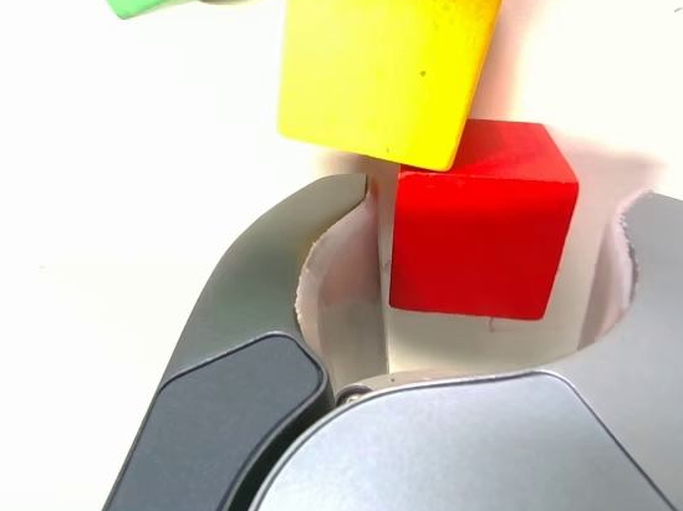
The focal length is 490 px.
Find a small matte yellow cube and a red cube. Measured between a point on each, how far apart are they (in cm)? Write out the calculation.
Small matte yellow cube: at (388, 27), depth ≈ 9.3 cm
Red cube: at (482, 226), depth ≈ 10.7 cm
Difference in the image plane ≈ 4.4 cm
Depth difference = 10.7 − 9.3 = 1.4 cm
Straight-line distance = √(difference in the image plane² + depth difference²) = √(4.4² + 1.4²) = 4.6 cm
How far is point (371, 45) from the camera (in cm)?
9.5
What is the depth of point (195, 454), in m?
0.060
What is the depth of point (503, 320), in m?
0.175
